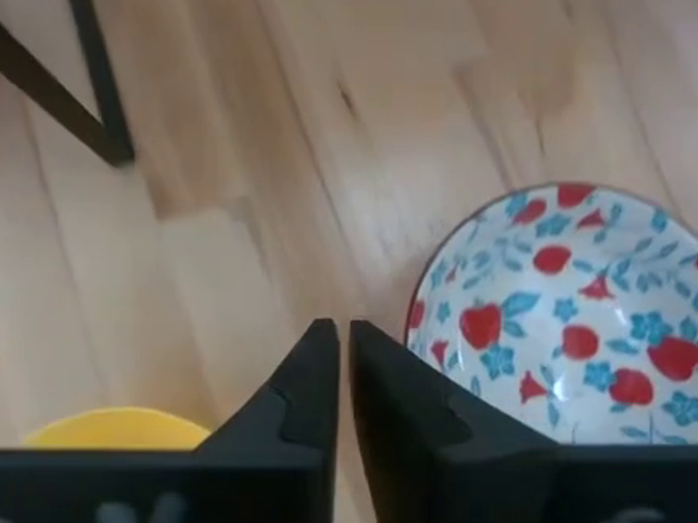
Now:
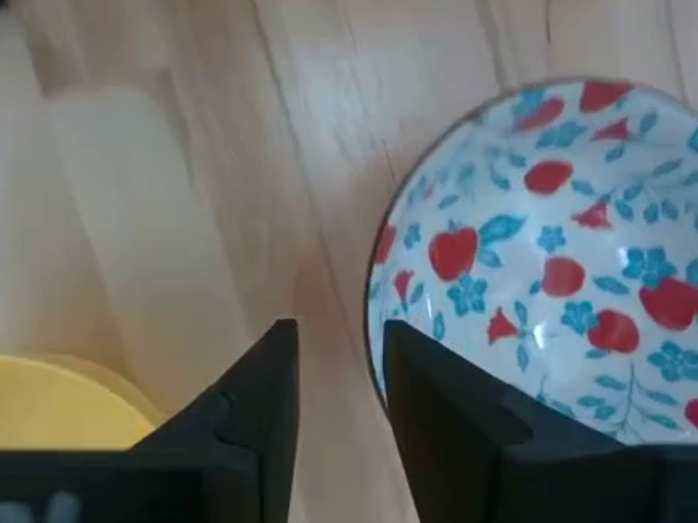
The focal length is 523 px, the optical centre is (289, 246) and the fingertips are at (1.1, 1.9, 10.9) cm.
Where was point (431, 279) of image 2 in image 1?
[464, 348]
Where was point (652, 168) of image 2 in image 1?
[632, 246]
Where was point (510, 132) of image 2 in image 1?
[510, 226]
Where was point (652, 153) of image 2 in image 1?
[627, 235]
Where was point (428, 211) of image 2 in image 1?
[454, 291]
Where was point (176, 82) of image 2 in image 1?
[253, 205]
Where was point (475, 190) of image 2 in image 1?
[493, 273]
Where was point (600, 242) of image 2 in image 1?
[606, 310]
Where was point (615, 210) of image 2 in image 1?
[613, 282]
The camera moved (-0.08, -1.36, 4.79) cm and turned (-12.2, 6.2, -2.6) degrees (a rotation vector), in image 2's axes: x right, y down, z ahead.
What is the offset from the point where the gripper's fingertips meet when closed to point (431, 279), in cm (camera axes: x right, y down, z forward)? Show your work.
Match in image 1: (464, 348)
Lens distortion: small
With the camera's turn undone = (464, 348) rotated by (12.2, -6.2, 2.6) degrees = (398, 240)
Shift in y = 240 − 279 = -39 px
Pixels from centre = 240 − 246 = -6 px
Depth = (focal length × move down − pixels from centre × move ahead) ÷ shift = (523 × (-1.36) − (-6) × 4.79) ÷ (-39) = (-711.28 − (-28.74)) ÷ (-39) = -682.54 ÷ (-39) = 17.5 cm
Right of the camera = (x − centre x) × depth ÷ focal length = (431 − 289) × 17.5 ÷ 523 = 4.8 cm
Down from the camera = (y − centre y) × depth ÷ focal length = (279 − 246) × 17.5 ÷ 523 = 1.1 cm
Offset = (right, down, depth) − fingertips = (4.8, 1.1, 17.5) − (1.1, 1.9, 10.9) = (3.7, -0.8, 6.6) cm
Would the fingertips close on that exact spot? no
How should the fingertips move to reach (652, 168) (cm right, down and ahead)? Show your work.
Match in image 1: (632, 246)
Lens distortion: small
With the camera's turn undone = (632, 246) rotated by (12.2, -6.2, 2.6) degrees = (564, 150)
Shift in x = 564 − 652 = -88 px
Pixels from centre = 564 − 289 = 275 px
Depth = (focal length × move right − pixels from centre × move ahead) ÷ shift = (523 × (-0.08) − 275 × 4.79) ÷ (-88) = (-41.84 − 1317.25) ÷ (-88) = -1359.09 ÷ (-88) = 15.4 cm
Right of the camera ≈ 10.8 cm
Down from the camera ≈ -2.4 cm
Offset = (right, down, depth) − fingertips = (10.8, -2.4, 15.4) − (1.1, 1.9, 10.9) = (9.7, -4.3, 4.5) cm
Would the fingertips close on that exact spot? no
